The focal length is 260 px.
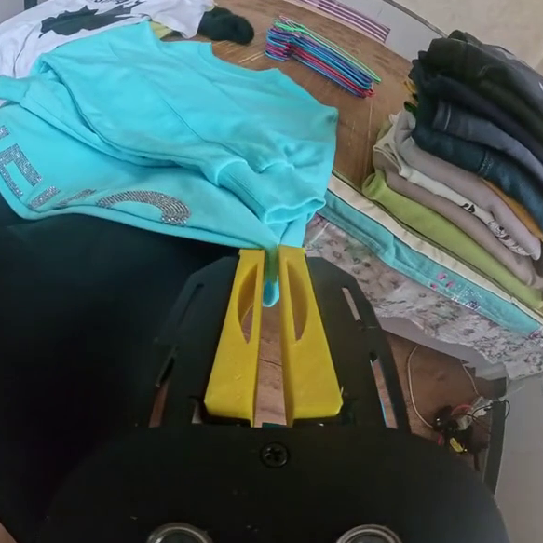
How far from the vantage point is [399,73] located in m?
1.195

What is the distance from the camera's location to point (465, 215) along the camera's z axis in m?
0.431

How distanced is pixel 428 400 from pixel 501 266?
855 mm

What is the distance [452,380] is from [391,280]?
1.016 metres

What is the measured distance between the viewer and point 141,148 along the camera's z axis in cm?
29.4

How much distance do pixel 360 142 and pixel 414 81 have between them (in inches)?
7.94

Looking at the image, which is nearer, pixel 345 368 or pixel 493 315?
pixel 345 368

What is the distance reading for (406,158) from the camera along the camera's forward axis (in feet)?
1.358

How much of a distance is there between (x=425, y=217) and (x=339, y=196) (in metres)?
0.187

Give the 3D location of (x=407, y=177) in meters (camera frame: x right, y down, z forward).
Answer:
(0.253, -0.171, 0.423)

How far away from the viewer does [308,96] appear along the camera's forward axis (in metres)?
0.544

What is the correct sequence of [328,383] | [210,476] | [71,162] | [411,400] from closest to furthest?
[210,476]
[328,383]
[71,162]
[411,400]

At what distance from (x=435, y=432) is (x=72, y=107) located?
1.636 meters

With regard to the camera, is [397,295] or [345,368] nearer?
[345,368]

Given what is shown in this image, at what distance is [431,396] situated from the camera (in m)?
1.043

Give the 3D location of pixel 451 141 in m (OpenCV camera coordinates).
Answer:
(0.268, -0.188, 0.299)

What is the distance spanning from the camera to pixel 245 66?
22.42 inches

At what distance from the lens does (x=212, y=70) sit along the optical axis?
1.583 feet

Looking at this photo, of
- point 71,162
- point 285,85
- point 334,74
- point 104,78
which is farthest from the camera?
point 334,74

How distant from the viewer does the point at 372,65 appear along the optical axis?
1.043m

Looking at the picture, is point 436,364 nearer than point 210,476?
No

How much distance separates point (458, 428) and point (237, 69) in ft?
5.572

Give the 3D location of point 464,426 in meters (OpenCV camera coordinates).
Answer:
(0.971, 0.808, 0.976)
